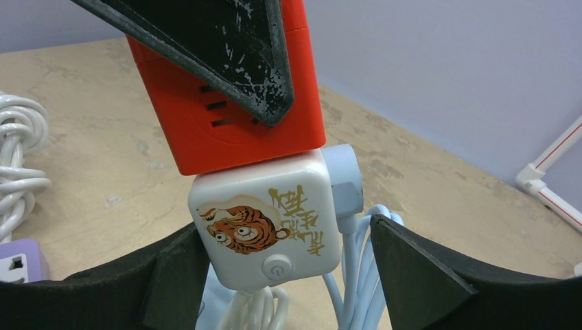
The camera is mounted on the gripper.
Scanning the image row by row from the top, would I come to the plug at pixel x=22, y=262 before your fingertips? No.
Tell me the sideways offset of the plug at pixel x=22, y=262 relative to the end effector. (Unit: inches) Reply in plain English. To line the gripper up with the plug at pixel x=22, y=262, it needs to move 8 inches left.
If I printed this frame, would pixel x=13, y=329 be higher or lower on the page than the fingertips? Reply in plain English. In the frame, pixel x=13, y=329 appears lower than the fingertips.
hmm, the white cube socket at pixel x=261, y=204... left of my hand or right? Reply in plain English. Horizontally, the white cube socket at pixel x=261, y=204 is offset from the gripper to the left.
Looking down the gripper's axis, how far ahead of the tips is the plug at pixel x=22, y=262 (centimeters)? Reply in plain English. Ignoring sideways offset, the plug at pixel x=22, y=262 is ahead of the fingertips along the gripper's axis by 2 centimeters.
